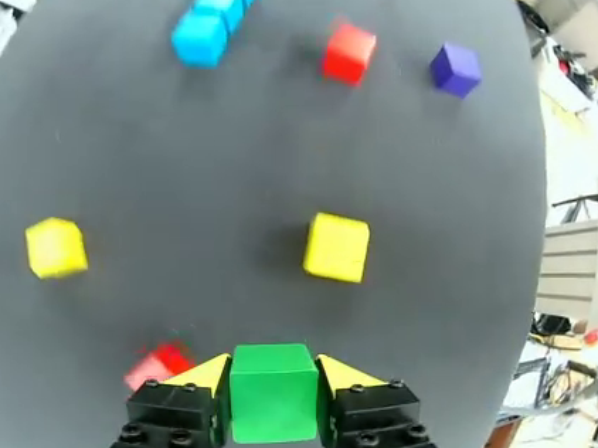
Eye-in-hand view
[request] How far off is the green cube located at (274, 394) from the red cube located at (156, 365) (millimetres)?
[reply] 98 mm
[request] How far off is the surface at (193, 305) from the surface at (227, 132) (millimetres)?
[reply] 118 mm
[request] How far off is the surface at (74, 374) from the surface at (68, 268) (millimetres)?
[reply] 87 mm
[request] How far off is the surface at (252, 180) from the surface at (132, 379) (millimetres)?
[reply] 147 mm
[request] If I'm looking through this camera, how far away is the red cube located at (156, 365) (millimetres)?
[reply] 144 mm
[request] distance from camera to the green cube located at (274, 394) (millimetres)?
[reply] 85 mm
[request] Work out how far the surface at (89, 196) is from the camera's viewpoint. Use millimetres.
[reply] 182 mm
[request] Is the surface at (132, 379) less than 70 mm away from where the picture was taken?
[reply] No
